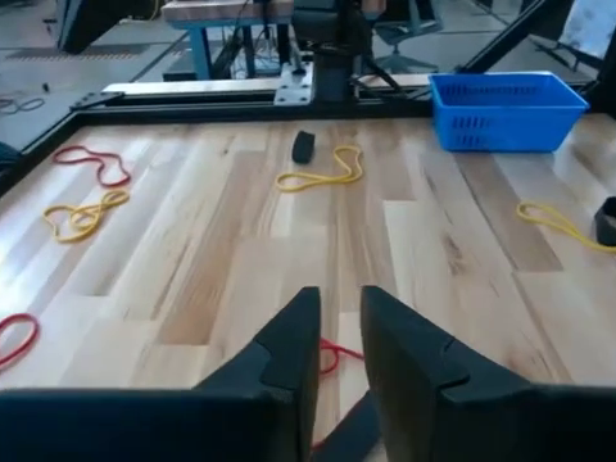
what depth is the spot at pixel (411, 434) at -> 7.0cm
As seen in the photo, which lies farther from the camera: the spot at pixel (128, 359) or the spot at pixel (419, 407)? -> the spot at pixel (128, 359)
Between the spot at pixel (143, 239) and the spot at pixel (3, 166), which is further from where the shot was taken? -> the spot at pixel (3, 166)
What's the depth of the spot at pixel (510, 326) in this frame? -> 27.9cm
